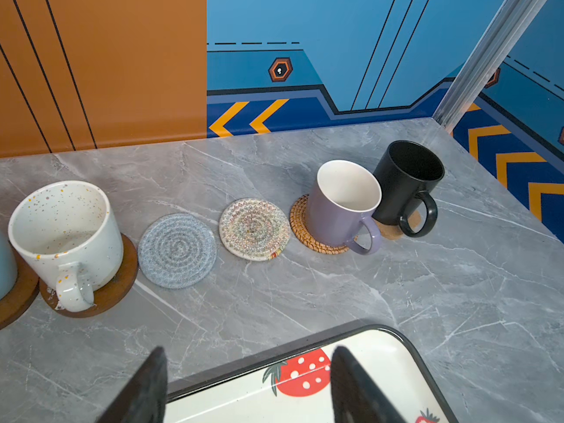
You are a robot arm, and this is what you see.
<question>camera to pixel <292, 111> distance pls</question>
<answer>601 mm.</answer>
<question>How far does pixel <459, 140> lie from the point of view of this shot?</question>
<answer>767 mm.</answer>
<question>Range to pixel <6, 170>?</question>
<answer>406 mm.</answer>
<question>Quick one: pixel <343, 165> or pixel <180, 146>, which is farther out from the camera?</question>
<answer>Pixel <180, 146>.</answer>
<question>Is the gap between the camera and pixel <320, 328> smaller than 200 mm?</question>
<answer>No.</answer>
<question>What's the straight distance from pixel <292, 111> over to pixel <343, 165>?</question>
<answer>227 mm.</answer>
